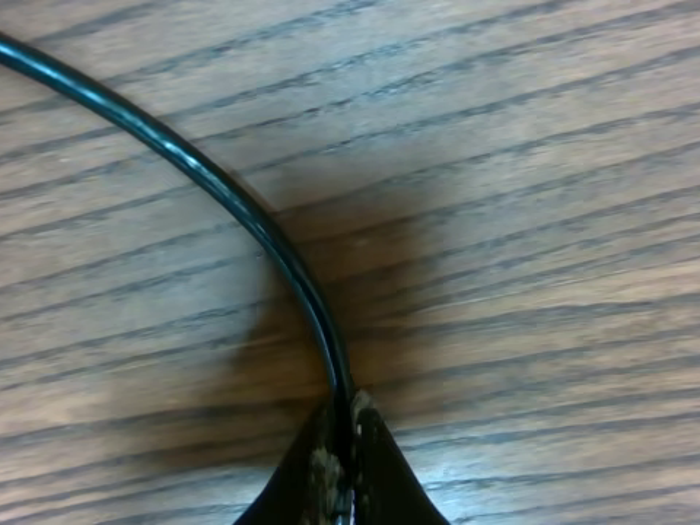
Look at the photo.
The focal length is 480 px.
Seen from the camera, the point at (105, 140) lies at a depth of 8.9 cm.
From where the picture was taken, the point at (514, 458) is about 10.0 cm away.
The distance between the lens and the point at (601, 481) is 10.1 cm.
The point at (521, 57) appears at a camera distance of 9.0 cm.
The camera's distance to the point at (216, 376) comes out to 9.5 cm.
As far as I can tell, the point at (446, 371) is 9.7 cm from the camera.
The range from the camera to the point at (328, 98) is 9.0 cm.
